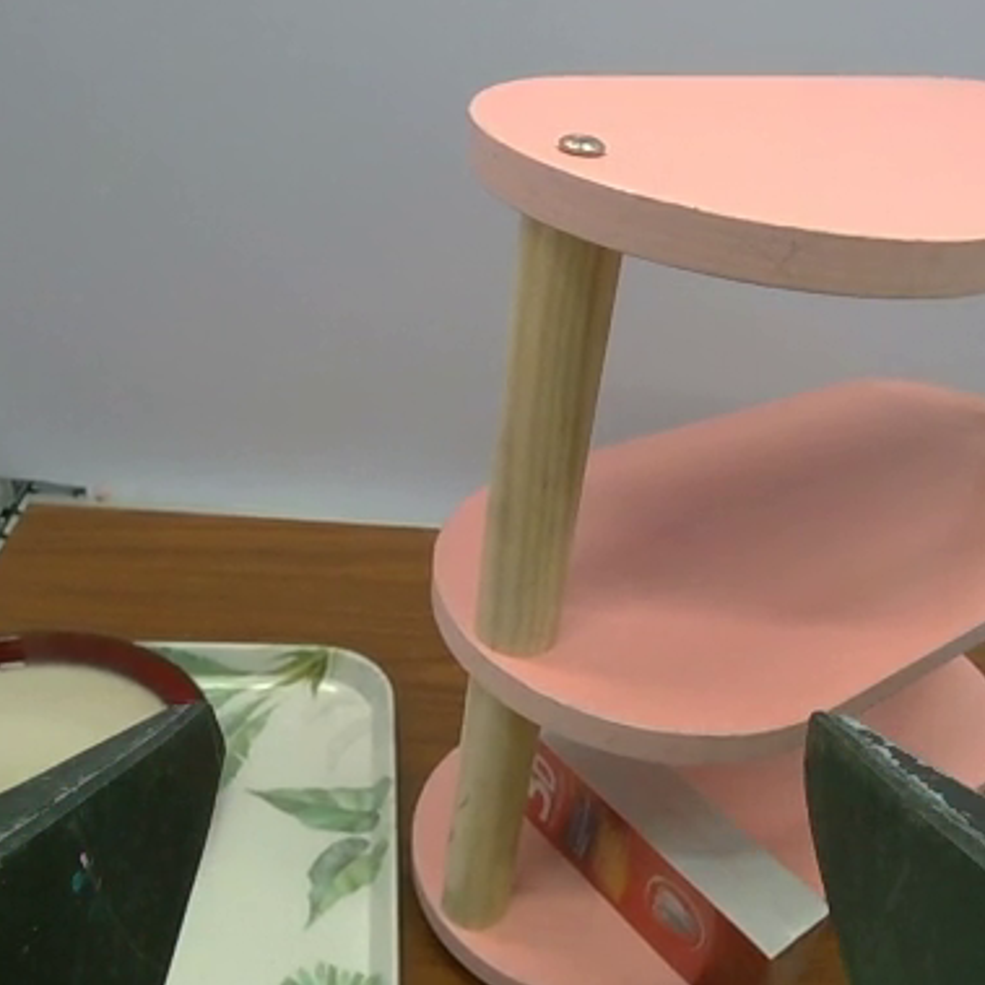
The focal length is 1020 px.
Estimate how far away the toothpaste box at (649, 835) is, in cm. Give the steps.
Actual size ≈ 14.6 cm
Endpoints: (552, 738), (793, 979)
Apparent size = sqrt((793 - 552)^2 + (979 - 738)^2) = 341 px
Depth = focal length * actual size / apparent size = 1020 * 14.6 / 341 = 43.7 cm
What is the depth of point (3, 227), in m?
0.64
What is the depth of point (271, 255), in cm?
66.9
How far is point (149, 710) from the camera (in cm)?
54.5
